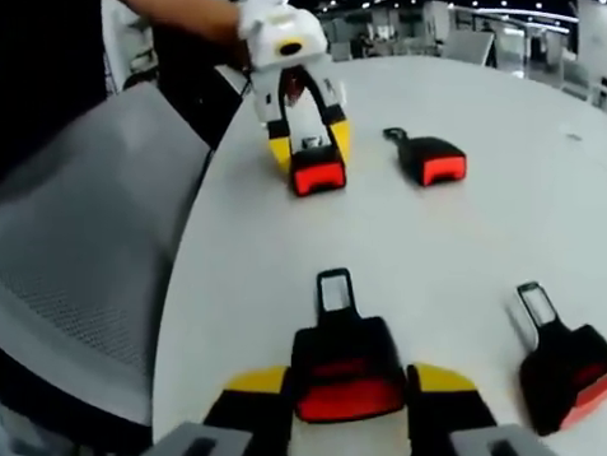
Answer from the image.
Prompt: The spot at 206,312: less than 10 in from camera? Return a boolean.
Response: true

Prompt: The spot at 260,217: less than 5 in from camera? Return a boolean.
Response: false

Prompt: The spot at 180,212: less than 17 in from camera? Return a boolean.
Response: true

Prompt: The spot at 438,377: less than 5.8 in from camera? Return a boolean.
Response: true

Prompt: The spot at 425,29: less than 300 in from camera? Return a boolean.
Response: true

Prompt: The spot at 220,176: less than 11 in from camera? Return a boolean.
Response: false

